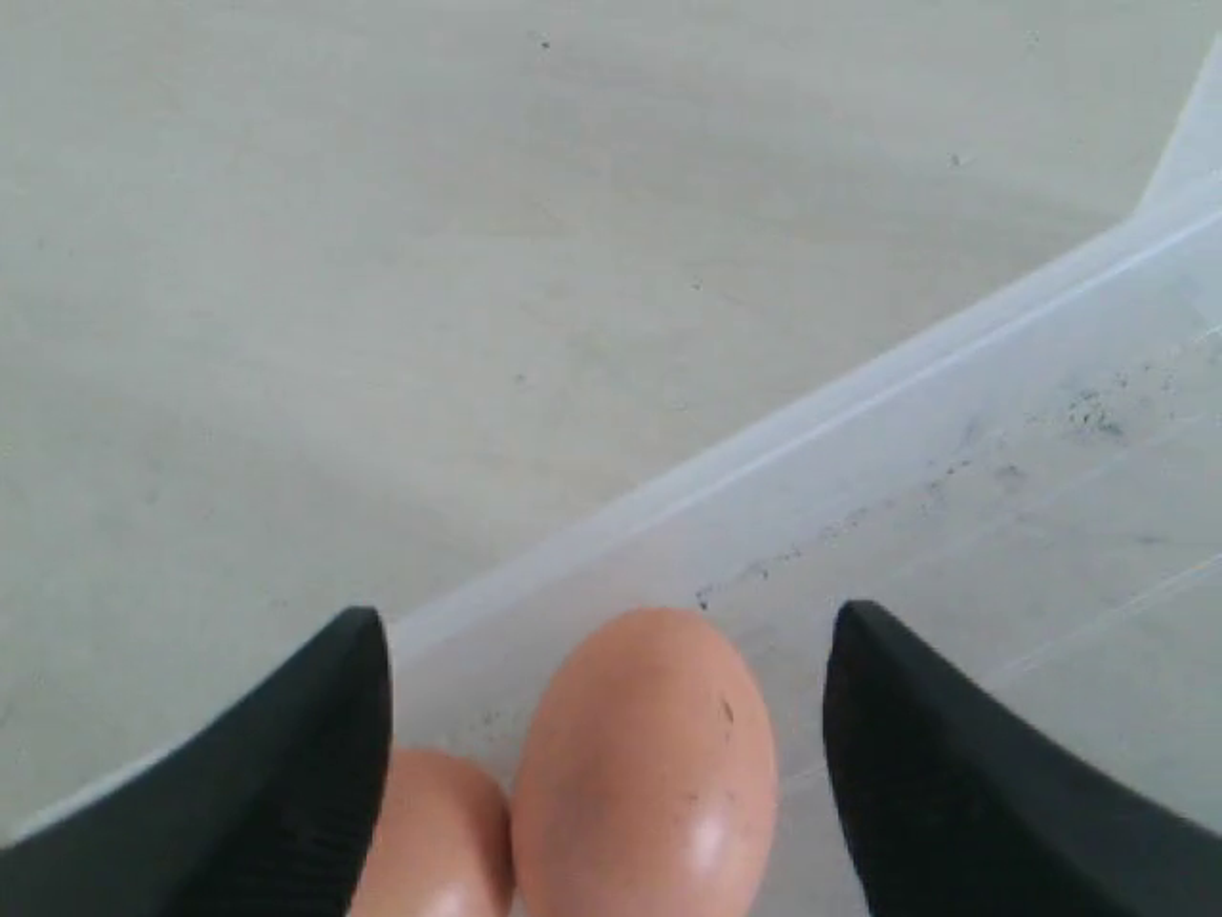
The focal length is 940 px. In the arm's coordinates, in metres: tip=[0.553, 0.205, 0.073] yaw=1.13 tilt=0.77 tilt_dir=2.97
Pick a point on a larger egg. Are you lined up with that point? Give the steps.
Larger egg: pixel (648, 767)
Spot straight below the gripper: (642, 690)
Gap right in the image ≈ 0.001 m
Gap up in the image ≈ -0.012 m
Image right, in the arm's axes = (cos(yaw), sin(yaw)) = (cos(1.13), sin(1.13)) = (0.427, 0.904)
Image up, in the arm's axes = (-sin(yaw), cos(yaw)) = (-0.904, 0.427)
Move = gap right · image right + gap up · image up = 0.001 · (0.427, 0.904) + (-0.012) · (-0.904, 0.427) = (0.011, -0.004) m
New position = tip + move = (0.553, 0.205) + (0.011, -0.004) = (0.564, 0.201) m
Length of the move = √(0.011² + (-0.004)²) = 0.012 m
Lined up (within 0.02 m)? 0.012 < 0.02, so yes
